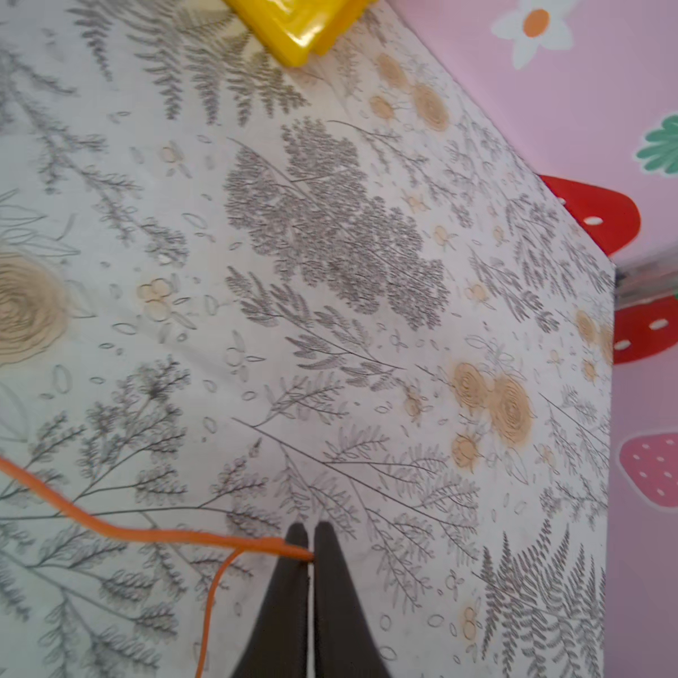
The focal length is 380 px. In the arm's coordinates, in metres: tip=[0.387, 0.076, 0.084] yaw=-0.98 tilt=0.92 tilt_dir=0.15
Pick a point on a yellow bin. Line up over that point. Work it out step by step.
Yellow bin: at (295, 26)
Where the gripper would land: (218, 518)
Offset right in the picture: about 0.010 m
Offset up in the picture: about 0.215 m
Picture right, in the arm's axes = (cos(yaw), sin(yaw)) = (cos(-0.98), sin(-0.98)) = (0.557, -0.830)
Picture up, in the arm's axes = (-sin(yaw), cos(yaw)) = (0.830, 0.557)
Move = offset right * picture right + offset up * picture up = 0.010 * (0.557, -0.830) + 0.215 * (0.830, 0.557) = (0.184, 0.111) m
Target = tip + move = (0.387, 0.076) + (0.184, 0.111) = (0.571, 0.187) m
Length of the move = sqrt(0.184^2 + 0.111^2) = 0.215 m
Lined up before the move (within 0.02 m)? 0.215 >= 0.02, so no
